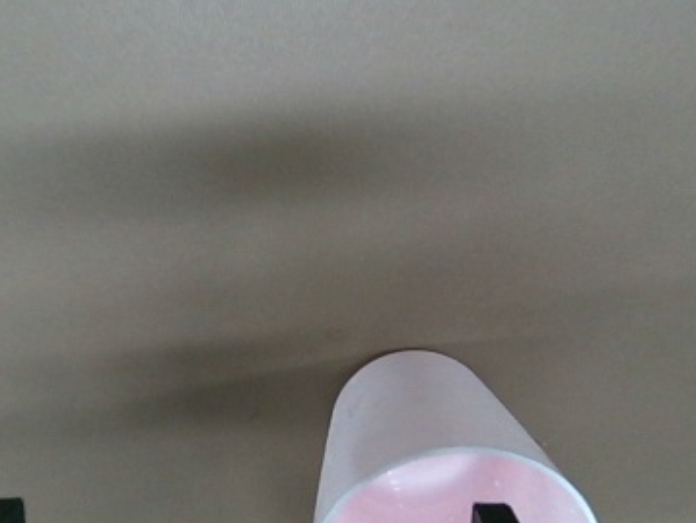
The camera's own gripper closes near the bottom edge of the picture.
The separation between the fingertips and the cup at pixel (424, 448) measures 5 centimetres.
